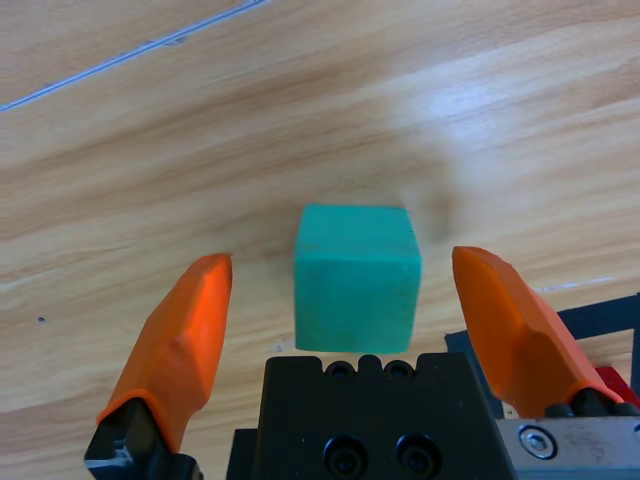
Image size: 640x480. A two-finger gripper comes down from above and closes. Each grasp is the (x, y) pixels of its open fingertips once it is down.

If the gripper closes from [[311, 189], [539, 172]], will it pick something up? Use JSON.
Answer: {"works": false, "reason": "finger_hits_object"}

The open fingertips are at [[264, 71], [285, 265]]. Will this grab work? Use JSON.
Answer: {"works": false, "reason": "finger_hits_object"}

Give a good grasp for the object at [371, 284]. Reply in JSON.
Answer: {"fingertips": [[274, 255], [432, 262]]}

